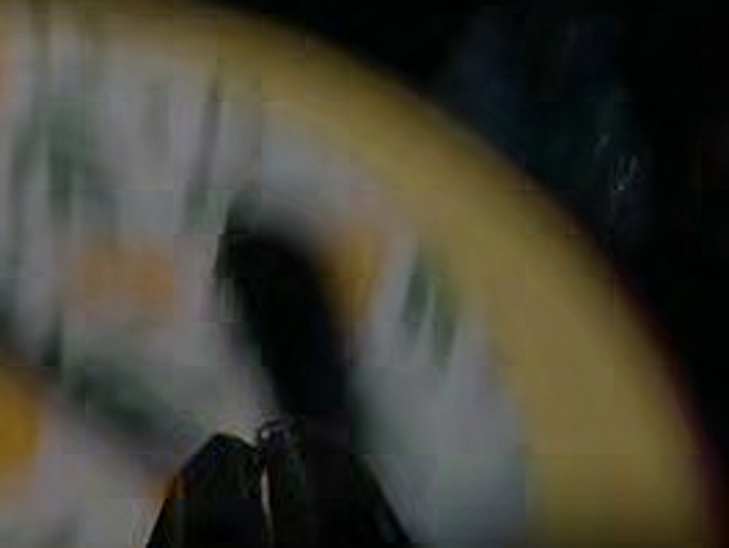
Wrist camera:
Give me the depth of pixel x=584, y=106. 226 mm.
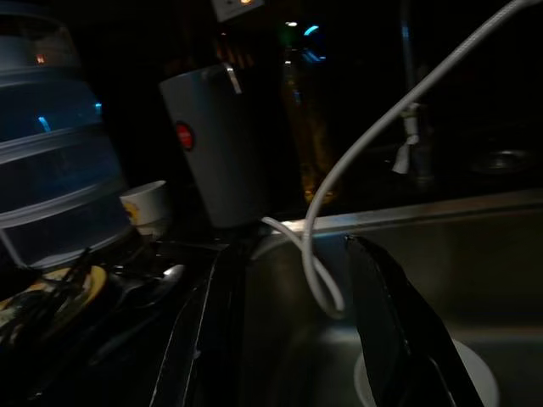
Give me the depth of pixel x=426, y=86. 358 mm.
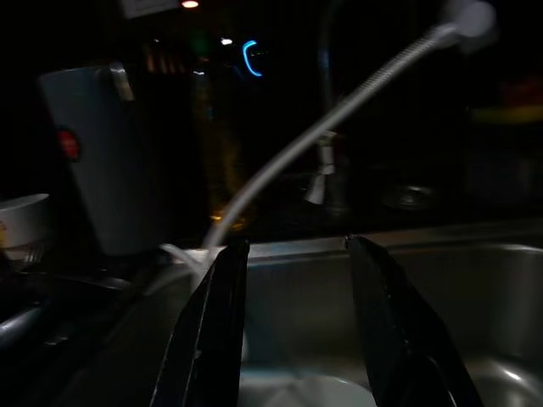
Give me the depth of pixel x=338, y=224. 454 mm.
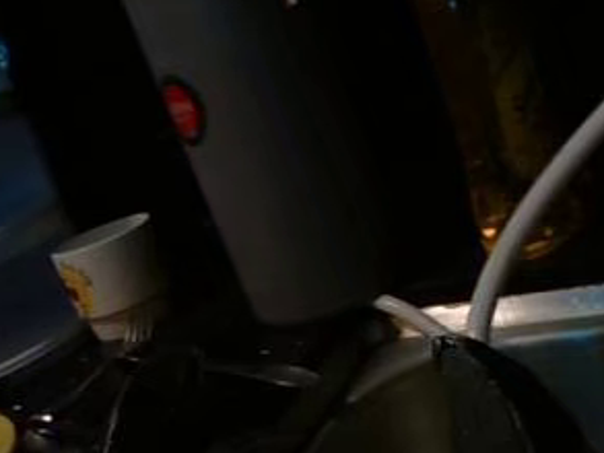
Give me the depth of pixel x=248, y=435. 411 mm.
